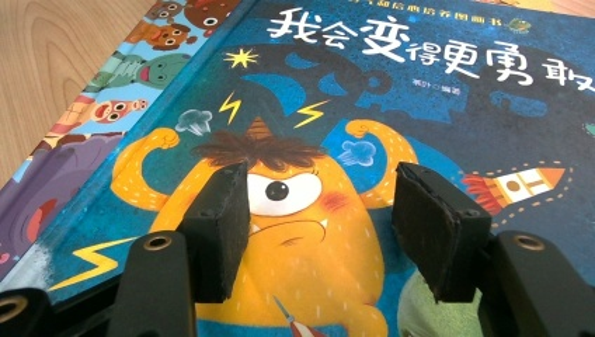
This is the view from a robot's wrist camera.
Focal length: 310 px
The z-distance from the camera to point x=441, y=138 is 12.9 cm.
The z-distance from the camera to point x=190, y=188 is 11.6 cm.
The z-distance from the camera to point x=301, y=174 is 11.9 cm.
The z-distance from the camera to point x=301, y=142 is 12.8 cm.
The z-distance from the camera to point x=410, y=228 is 8.2 cm.
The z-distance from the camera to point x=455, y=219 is 6.4 cm.
